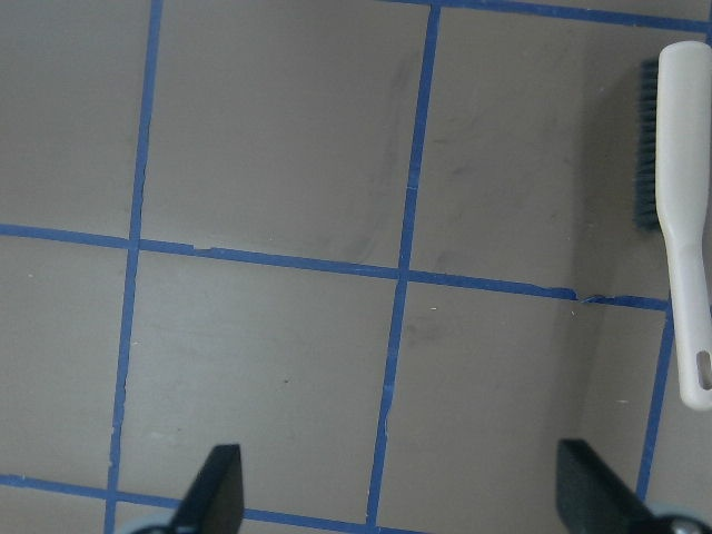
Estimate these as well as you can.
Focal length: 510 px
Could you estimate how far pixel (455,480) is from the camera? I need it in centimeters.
47

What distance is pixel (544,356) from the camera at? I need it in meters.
0.46

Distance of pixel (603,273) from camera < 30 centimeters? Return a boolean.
false

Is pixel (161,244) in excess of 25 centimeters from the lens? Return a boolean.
true

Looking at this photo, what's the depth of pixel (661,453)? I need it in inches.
18

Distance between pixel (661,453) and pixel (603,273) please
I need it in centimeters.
17

